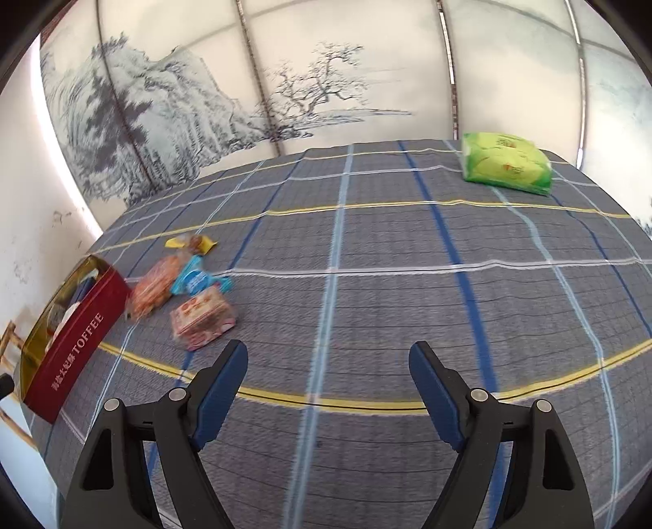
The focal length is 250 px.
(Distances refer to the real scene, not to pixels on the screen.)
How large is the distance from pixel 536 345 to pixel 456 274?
0.084 m

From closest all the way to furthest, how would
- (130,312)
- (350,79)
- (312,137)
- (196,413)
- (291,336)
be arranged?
1. (196,413)
2. (291,336)
3. (130,312)
4. (350,79)
5. (312,137)

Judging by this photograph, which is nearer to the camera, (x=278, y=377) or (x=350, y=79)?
(x=278, y=377)

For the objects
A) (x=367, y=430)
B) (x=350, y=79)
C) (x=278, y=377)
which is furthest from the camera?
(x=350, y=79)

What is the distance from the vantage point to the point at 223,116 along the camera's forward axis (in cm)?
56.2

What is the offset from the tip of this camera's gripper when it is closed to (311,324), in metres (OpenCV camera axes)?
(-0.012, -0.003, 0.041)

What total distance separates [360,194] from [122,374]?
0.333 meters

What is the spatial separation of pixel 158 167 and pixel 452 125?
913mm

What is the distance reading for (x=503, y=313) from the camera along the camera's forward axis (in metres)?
0.141

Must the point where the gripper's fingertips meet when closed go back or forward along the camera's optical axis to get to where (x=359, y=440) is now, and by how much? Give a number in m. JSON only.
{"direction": "back", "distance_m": 0.021}

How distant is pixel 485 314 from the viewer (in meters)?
0.145

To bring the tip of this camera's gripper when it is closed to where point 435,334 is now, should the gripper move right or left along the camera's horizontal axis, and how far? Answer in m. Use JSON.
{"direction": "right", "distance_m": 0.067}

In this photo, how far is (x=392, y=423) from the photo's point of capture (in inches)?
4.38

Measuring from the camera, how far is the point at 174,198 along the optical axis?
505 mm

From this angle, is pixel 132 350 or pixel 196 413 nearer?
pixel 196 413

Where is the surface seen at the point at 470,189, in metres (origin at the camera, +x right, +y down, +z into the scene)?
(0.184, -0.111, 0.270)

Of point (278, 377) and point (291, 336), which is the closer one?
point (278, 377)

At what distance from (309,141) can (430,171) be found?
41.1 centimetres

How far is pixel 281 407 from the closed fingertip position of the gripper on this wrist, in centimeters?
4.9

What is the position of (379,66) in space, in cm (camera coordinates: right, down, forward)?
(12.7, -50.7, 43.7)

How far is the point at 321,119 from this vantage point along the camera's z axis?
0.563 meters

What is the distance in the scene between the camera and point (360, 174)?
351mm

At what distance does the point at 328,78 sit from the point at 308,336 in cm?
62.0

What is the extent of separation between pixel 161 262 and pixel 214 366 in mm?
209

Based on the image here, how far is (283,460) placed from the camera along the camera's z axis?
106 millimetres

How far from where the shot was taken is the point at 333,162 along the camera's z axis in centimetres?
41.6

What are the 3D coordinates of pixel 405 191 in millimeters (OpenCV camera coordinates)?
(97, -105, 289)
